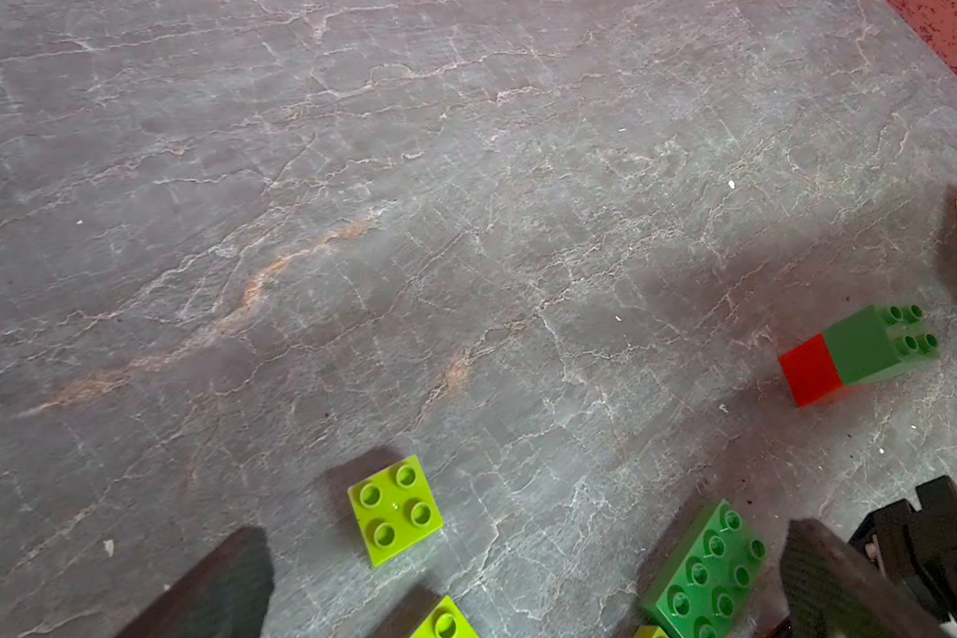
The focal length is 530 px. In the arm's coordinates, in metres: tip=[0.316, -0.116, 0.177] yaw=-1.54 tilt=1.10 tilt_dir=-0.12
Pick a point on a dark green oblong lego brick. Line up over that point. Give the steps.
Dark green oblong lego brick: at (707, 575)
Going straight down, the gripper lands at: (423, 603)
Error right in the image: about 0.129 m
Error up in the image: about 0.010 m
Image right, in the arm's axes = (cos(yaw), sin(yaw)) = (cos(-1.54), sin(-1.54)) = (0.031, -1.000)
Image up, in the arm's axes = (-sin(yaw), cos(yaw)) = (1.000, 0.031)
Move = error right * image right + error up * image up = 0.129 * (0.031, -1.000) + 0.010 * (1.000, 0.031) = (0.014, -0.129) m
New position = tip + move = (0.316, -0.116) + (0.014, -0.129) = (0.330, -0.245) m
Distance to move = sqrt(0.014^2 + (-0.129)^2) = 0.130 m
Lined up to begin with (within 0.02 m)? 0.130 >= 0.02, so no
